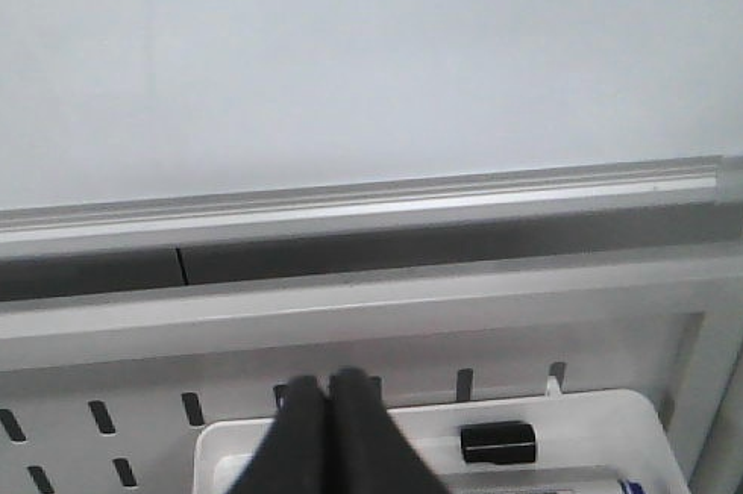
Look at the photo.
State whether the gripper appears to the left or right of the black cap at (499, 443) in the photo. left
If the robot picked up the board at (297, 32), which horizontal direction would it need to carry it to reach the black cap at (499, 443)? right
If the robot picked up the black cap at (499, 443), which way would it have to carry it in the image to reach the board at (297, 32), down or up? up
